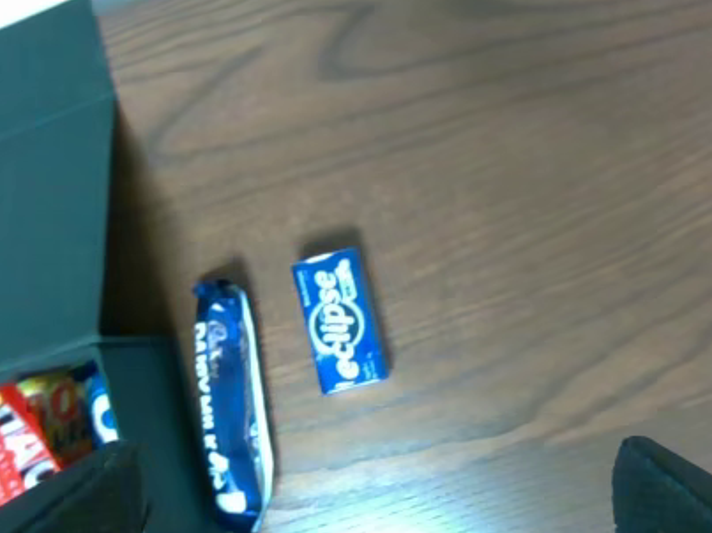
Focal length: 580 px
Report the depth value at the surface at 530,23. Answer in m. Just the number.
0.344

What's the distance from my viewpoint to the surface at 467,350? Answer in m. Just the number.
0.334

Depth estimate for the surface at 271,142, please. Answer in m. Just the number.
0.365

